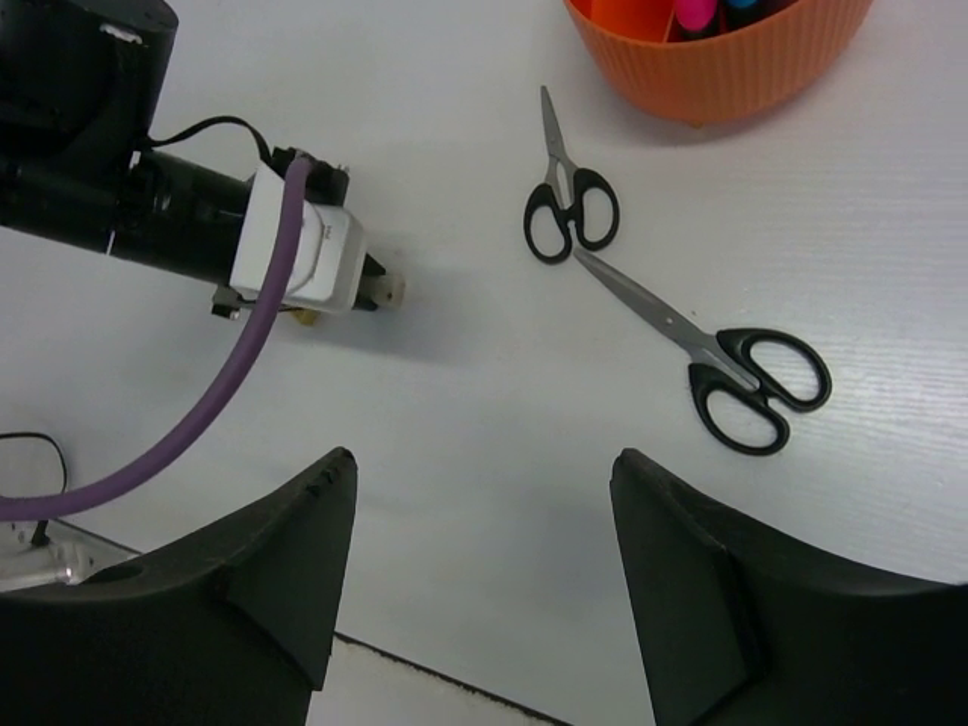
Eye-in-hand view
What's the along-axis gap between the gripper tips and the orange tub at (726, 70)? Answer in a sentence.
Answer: Counting only the direction the gripper points, the orange tub at (726, 70) is ahead of the jaw tips by 186 millimetres.
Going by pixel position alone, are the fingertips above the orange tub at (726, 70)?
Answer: No.
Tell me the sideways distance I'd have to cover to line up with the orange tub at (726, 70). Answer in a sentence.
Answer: The side offset from the fingertips to the orange tub at (726, 70) works out to 106 millimetres to the right.
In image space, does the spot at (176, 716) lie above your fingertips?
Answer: No.
